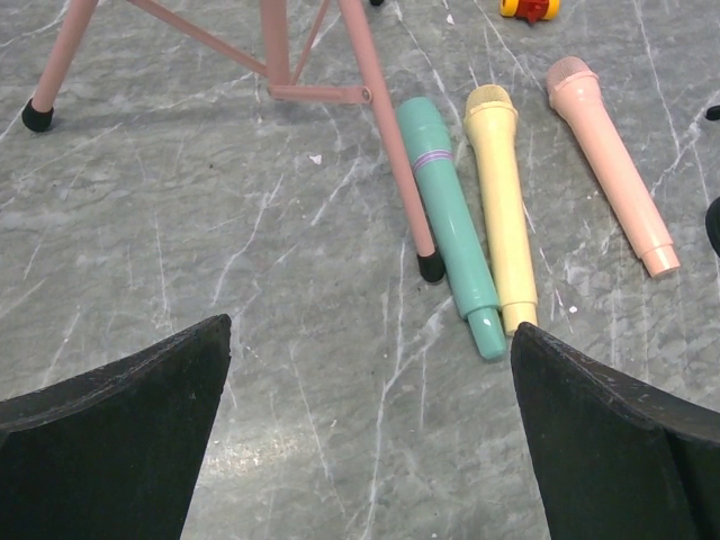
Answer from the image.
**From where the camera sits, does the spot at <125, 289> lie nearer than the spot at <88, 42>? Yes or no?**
Yes

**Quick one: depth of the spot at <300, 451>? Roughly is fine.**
About 13 inches

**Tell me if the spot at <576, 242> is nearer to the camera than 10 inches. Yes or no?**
No

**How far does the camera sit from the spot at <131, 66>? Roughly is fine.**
About 19 inches

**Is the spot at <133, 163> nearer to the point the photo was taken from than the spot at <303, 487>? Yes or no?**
No

